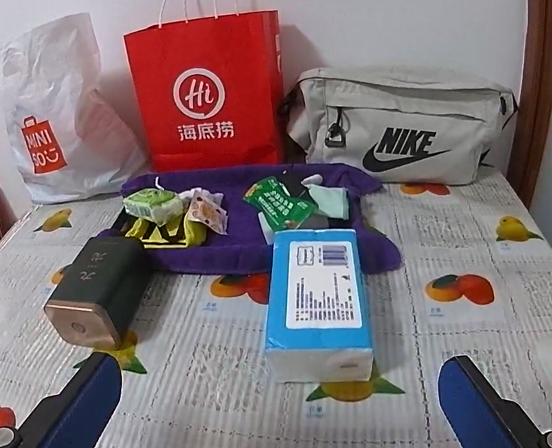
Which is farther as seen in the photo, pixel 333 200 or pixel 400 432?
pixel 333 200

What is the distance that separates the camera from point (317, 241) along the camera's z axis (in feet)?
1.316

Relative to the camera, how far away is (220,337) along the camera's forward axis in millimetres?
386

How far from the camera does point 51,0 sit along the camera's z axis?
592mm

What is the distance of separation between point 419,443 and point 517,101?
692 mm

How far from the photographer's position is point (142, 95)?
23.37 inches

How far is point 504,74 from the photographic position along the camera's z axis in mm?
623

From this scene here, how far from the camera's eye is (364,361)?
305mm

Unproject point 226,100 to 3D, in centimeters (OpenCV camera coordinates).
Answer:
(-7.8, -19.5, 58.2)

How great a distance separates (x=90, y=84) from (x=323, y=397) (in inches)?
22.24

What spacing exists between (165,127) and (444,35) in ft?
1.731

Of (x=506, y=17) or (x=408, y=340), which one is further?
(x=506, y=17)

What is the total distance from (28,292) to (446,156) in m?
0.662

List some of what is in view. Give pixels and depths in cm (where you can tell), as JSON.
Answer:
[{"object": "green tissue pack", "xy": [150, 204], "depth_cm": 49.0}, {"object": "green sachet", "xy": [279, 204], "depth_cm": 49.2}, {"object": "purple cloth", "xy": [237, 244]}, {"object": "blue tissue pack", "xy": [317, 297], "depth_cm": 33.9}, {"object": "dark green box", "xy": [97, 288], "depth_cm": 36.4}]

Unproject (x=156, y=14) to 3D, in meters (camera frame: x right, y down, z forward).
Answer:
(-0.222, -0.393, 0.619)

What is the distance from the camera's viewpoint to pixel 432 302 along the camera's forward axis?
39.3cm

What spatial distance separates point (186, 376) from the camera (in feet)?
1.123

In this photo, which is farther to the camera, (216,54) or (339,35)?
(339,35)
